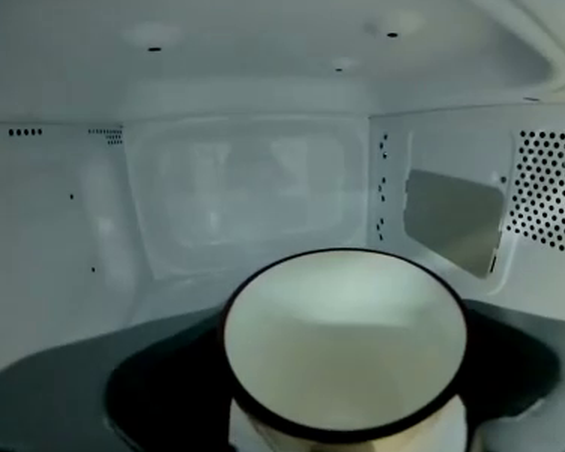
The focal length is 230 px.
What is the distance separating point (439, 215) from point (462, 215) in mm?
25

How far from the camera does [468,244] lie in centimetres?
13.5

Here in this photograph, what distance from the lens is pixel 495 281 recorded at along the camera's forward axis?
113mm

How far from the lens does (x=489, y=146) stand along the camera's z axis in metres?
0.104

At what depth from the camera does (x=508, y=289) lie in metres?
0.102

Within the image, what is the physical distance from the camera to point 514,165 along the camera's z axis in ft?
0.290

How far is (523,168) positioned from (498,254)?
0.198 feet

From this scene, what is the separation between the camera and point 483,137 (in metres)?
0.108

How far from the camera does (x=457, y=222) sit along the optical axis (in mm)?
144

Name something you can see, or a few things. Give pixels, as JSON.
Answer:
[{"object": "cream cup", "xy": [346, 335]}]

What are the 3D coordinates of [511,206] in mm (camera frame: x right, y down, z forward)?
(139, -8, 95)

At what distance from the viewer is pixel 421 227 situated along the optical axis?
18.8 centimetres

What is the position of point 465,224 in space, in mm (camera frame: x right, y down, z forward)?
(136, 2, 136)
